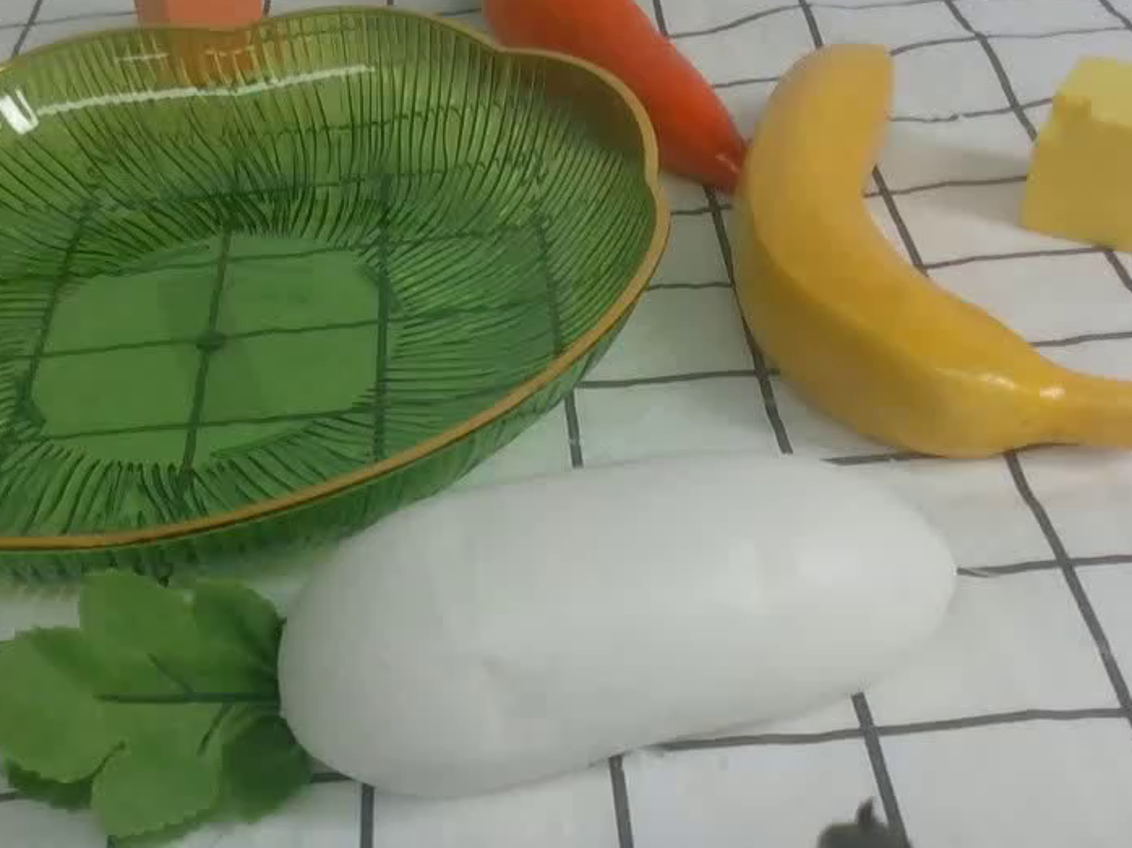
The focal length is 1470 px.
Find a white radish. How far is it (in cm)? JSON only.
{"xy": [592, 612], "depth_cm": 24.9}
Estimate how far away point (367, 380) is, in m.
0.381
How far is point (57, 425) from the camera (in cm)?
38.0
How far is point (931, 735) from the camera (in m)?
0.277
